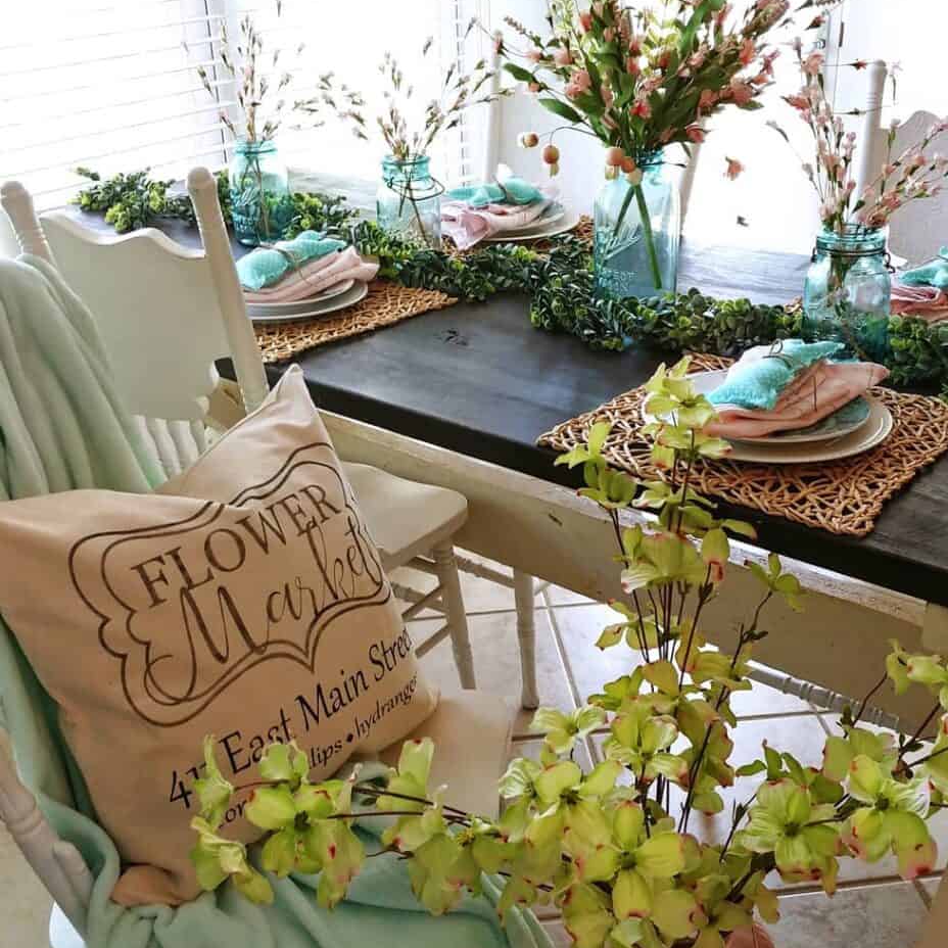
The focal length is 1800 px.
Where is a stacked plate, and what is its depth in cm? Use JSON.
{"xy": [811, 439], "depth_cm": 197.9}
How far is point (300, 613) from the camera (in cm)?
184.9
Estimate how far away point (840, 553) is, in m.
1.837
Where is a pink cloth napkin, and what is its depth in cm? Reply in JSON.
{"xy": [799, 400], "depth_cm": 199.7}
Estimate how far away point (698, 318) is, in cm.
229.2
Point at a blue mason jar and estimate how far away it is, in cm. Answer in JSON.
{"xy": [637, 233], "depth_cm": 236.0}
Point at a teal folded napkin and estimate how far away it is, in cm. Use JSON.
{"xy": [769, 372], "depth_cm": 199.3}
